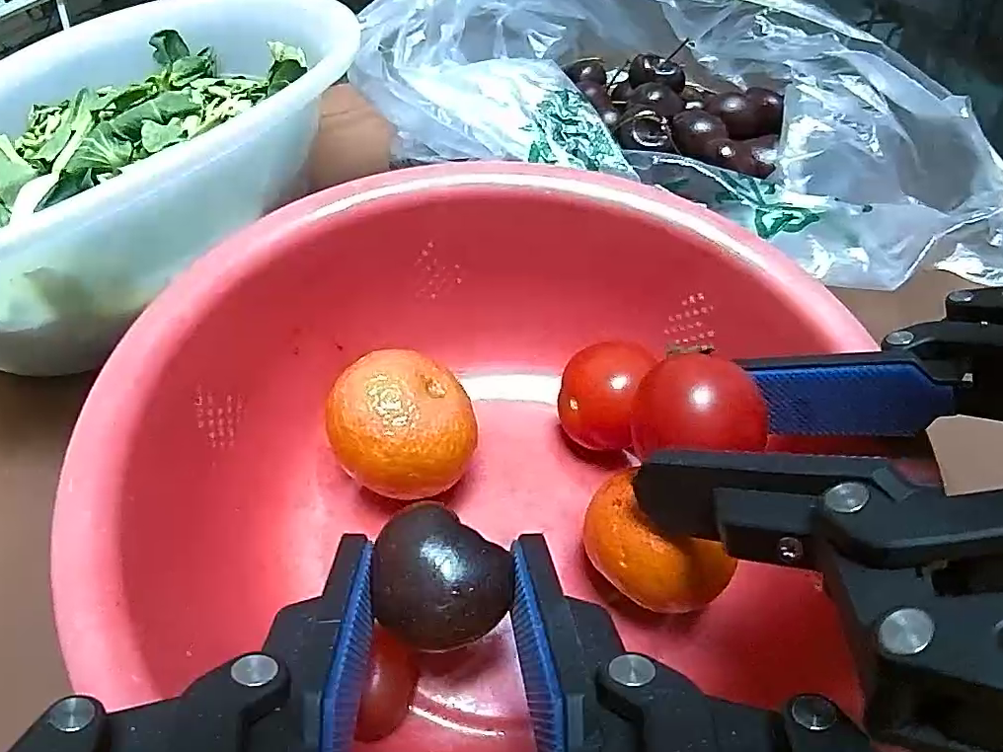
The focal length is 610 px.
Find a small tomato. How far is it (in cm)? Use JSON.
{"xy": [595, 395], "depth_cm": 16.0}
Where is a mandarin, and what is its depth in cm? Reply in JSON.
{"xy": [401, 422], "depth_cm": 14.6}
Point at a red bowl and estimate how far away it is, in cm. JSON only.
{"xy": [223, 400], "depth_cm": 14.6}
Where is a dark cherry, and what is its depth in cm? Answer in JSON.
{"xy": [442, 592], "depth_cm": 10.5}
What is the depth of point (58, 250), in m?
0.135
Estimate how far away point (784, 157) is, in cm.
19.8
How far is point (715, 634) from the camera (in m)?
0.138
